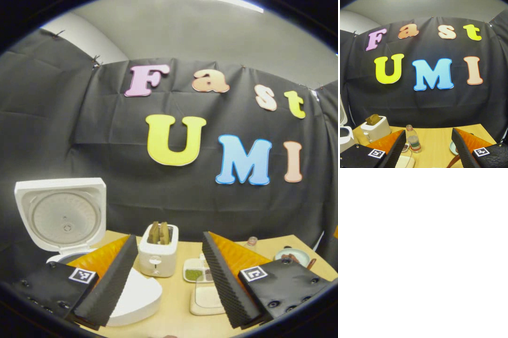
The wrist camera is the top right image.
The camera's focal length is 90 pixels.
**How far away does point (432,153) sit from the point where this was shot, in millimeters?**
around 366 millimeters

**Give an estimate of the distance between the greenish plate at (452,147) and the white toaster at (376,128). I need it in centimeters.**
around 47.4 centimeters

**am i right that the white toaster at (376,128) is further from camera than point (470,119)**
no

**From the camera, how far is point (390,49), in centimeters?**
around 84.0 centimeters

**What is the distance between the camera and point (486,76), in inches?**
around 28.2 inches

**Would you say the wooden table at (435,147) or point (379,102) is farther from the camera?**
point (379,102)

